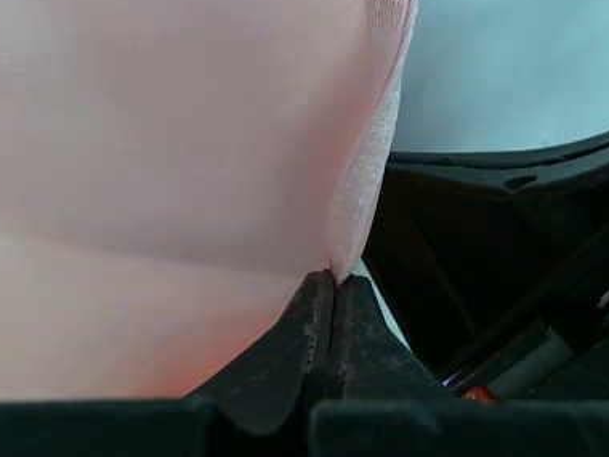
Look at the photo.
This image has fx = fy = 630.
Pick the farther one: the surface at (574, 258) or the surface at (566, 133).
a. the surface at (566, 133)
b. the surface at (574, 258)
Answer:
a
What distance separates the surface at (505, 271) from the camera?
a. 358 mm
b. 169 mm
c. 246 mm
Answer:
b
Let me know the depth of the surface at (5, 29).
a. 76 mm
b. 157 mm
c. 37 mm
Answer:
b
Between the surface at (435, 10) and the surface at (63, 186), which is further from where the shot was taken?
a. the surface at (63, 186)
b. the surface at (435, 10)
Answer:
b
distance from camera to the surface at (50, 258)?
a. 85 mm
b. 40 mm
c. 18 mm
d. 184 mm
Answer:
d
